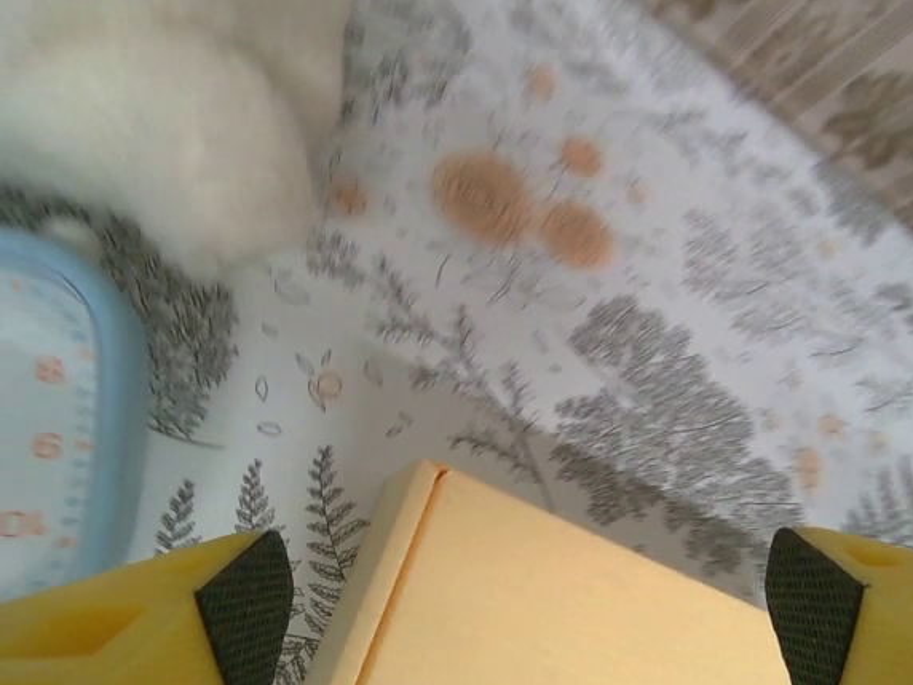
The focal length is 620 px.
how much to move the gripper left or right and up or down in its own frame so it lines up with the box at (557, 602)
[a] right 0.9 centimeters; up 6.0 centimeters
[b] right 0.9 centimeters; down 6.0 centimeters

[b]

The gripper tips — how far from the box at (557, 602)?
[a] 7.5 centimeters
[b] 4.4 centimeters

[a]

